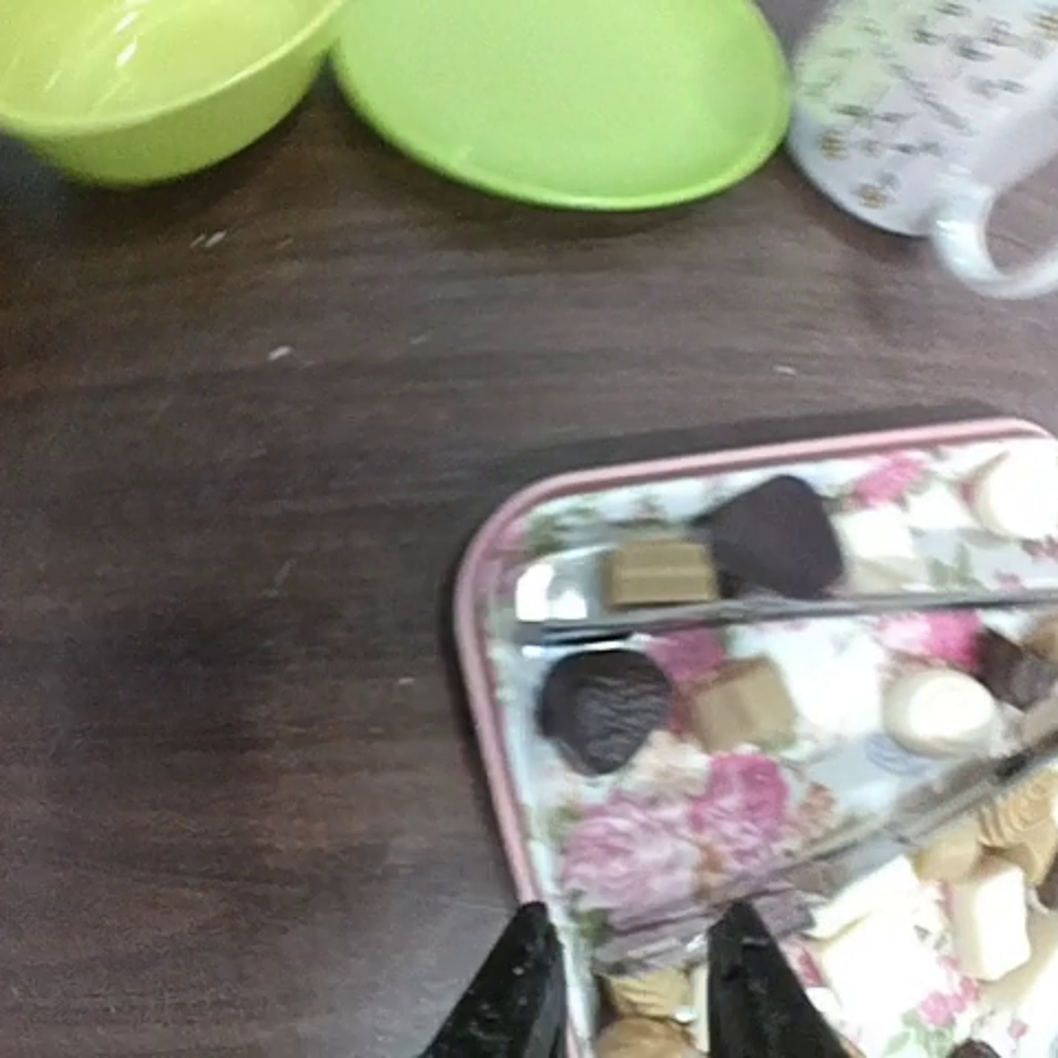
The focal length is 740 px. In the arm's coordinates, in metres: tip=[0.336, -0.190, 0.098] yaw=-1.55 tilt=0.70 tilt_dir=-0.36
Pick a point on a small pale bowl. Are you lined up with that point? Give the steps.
Small pale bowl: at (122, 89)
Going straight down, the gripper lands at: (543, 848)
Offset right in the picture ≈ -0.144 m
Offset up in the picture ≈ 0.202 m
Picture right, in the arm's axes = (cos(yaw), sin(yaw)) = (cos(-1.55), sin(-1.55)) = (0.021, -1.000)
Picture up, in the arm's axes = (-sin(yaw), cos(yaw)) = (1.000, 0.021)
Move = offset right · picture right + offset up · picture up = -0.144 · (0.021, -1.000) + 0.202 · (1.000, 0.021) = (0.199, 0.148) m
Target = tip + move = (0.336, -0.190) + (0.199, 0.148) = (0.535, -0.042) m
Length of the move = √(0.199² + 0.148²) = 0.248 m
Lined up (within 0.02 m)? 0.248 ≥ 0.02, so no
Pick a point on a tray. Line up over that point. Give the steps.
Tray: at (746, 803)
Going straight down, the gripper lands at: (543, 848)
Offset right in the picture ≈ 0.055 m
Offset up in the picture ≈ 0.008 m
Picture right, in the arm's axes = (cos(yaw), sin(yaw)) = (cos(-1.55), sin(-1.55)) = (0.021, -1.000)
Picture up, in the arm's axes = (-sin(yaw), cos(yaw)) = (1.000, 0.021)
Move = offset right · picture right + offset up · picture up = 0.055 · (0.021, -1.000) + 0.008 · (1.000, 0.021) = (0.009, -0.055) m
Target = tip + move = (0.336, -0.190) + (0.009, -0.055) = (0.345, -0.245) m
Length of the move = √(0.009² + (-0.055)²) = 0.056 m
Lined up to begin with (within 0.02 m)? 0.056 ≥ 0.02, so no
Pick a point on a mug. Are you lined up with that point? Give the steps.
Mug: at (931, 104)
Going straight down, the gripper lands at: (543, 848)
Offset right in the picture ≈ 0.093 m
Offset up in the picture ≈ 0.197 m
Picture right, in the arm's axes = (cos(yaw), sin(yaw)) = (cos(-1.55), sin(-1.55)) = (0.021, -1.000)
Picture up, in the arm's axes = (-sin(yaw), cos(yaw)) = (1.000, 0.021)
Move = offset right · picture right + offset up · picture up = 0.093 · (0.021, -1.000) + 0.197 · (1.000, 0.021) = (0.199, -0.089) m
Target = tip + move = (0.336, -0.190) + (0.199, -0.089) = (0.535, -0.279) m
Length of the move = √(0.199² + (-0.089)²) = 0.218 m
Lined up (within 0.02 m)? 0.218 ≥ 0.02, so no
